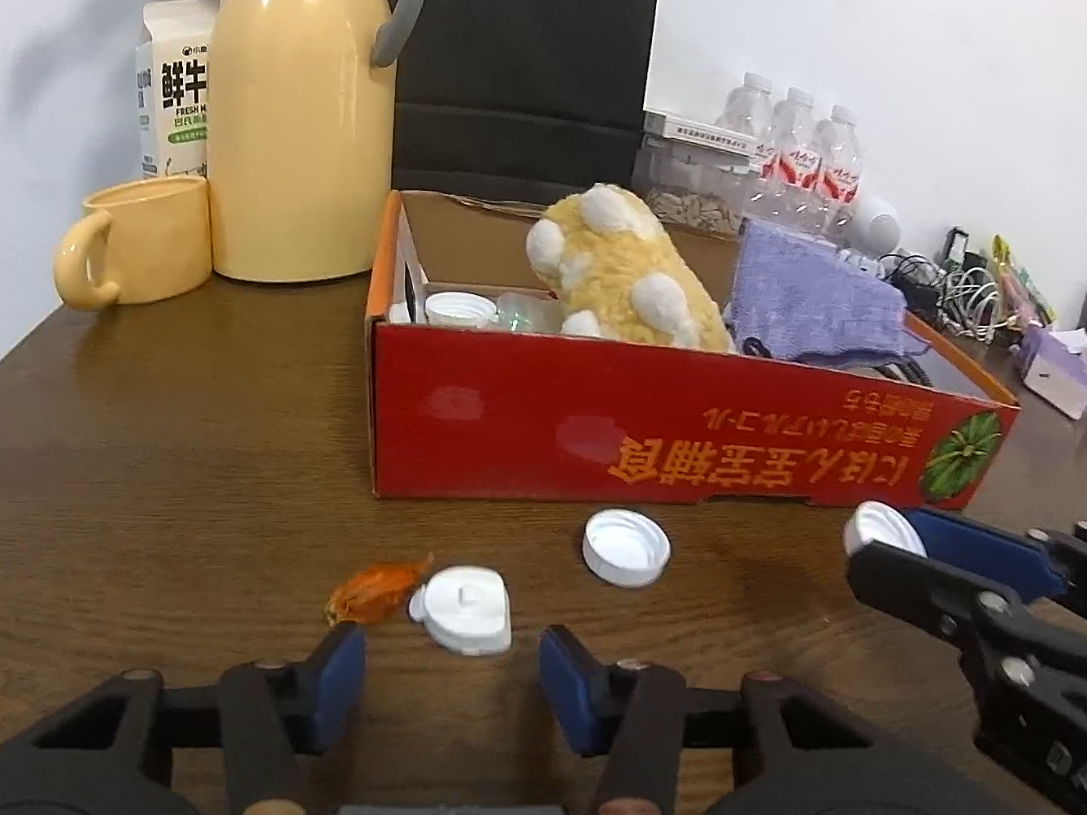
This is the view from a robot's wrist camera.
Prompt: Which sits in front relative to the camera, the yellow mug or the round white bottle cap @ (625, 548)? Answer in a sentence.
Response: Of the two, the yellow mug and the round white bottle cap @ (625, 548), the one nearest the camera is the round white bottle cap.

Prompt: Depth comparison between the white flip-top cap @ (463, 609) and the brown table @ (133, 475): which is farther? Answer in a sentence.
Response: Of the white flip-top cap @ (463, 609) and the brown table, the one with the larger depth is the brown table.

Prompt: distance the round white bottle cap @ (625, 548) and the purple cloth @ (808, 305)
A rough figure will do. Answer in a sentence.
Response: A straight line from the round white bottle cap @ (625, 548) to the purple cloth would be 0.17 m long.

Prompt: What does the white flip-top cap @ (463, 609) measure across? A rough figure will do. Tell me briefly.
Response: Edge to edge, the white flip-top cap @ (463, 609) spans 0.03 m.

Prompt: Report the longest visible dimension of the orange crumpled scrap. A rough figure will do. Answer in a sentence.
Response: Measured end to end, the orange crumpled scrap is approximately 0.04 m.

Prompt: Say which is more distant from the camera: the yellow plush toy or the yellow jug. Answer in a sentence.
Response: Depth comparison of the yellow plush toy and the yellow jug: the farther is the yellow jug.

